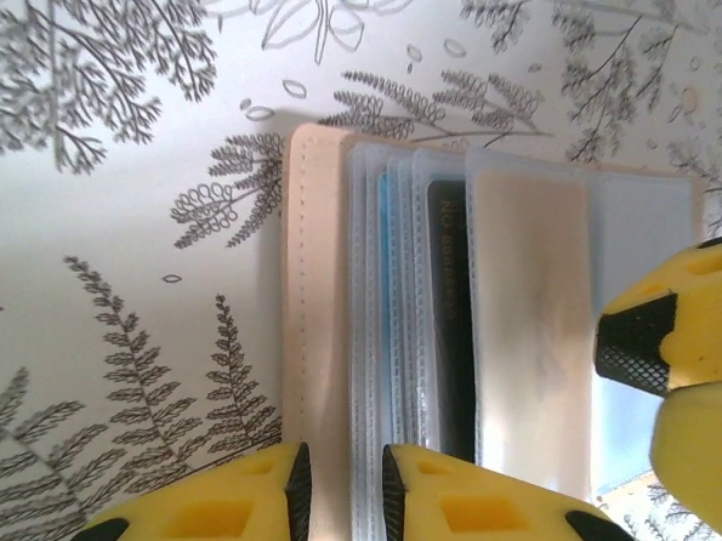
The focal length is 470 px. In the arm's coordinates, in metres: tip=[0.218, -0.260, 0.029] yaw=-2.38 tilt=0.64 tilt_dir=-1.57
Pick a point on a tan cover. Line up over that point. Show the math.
Tan cover: at (553, 318)
Going straight down, the gripper lands at: (322, 448)
Error right in the image ≈ 0.057 m
Error up in the image ≈ 0.028 m
Image right, in the arm's axes = (cos(yaw), sin(yaw)) = (cos(-2.38), sin(-2.38)) = (-0.724, -0.690)
Image up, in the arm's axes = (-sin(yaw), cos(yaw)) = (0.690, -0.724)
Move = error right × image right + error up × image up = 0.057 × (-0.724, -0.690) + 0.028 × (0.690, -0.724) = (-0.022, -0.060) m
New position = tip + move = (0.218, -0.260) + (-0.022, -0.060) = (0.196, -0.320) m
Length of the move = √((-0.022)² + (-0.060)²) = 0.064 m
Lined up before moving (within 0.02 m)? 0.064 ≥ 0.02, so no
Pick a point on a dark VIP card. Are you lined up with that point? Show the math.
Dark VIP card: at (448, 217)
Going straight down, the gripper lands at: (322, 448)
Error right in the image ≈ 0.024 m
Error up in the image ≈ 0.050 m
Image right, in the arm's axes = (cos(yaw), sin(yaw)) = (cos(-2.38), sin(-2.38)) = (-0.724, -0.690)
Image up, in the arm's axes = (-sin(yaw), cos(yaw)) = (0.690, -0.724)
Move = error right × image right + error up × image up = 0.024 × (-0.724, -0.690) + 0.050 × (0.690, -0.724) = (0.017, -0.053) m
New position = tip + move = (0.218, -0.260) + (0.017, -0.053) = (0.235, -0.313) m
Length of the move = √(0.017² + (-0.053)²) = 0.056 m
Lined up (within 0.02 m)? 0.056 ≥ 0.02, so no
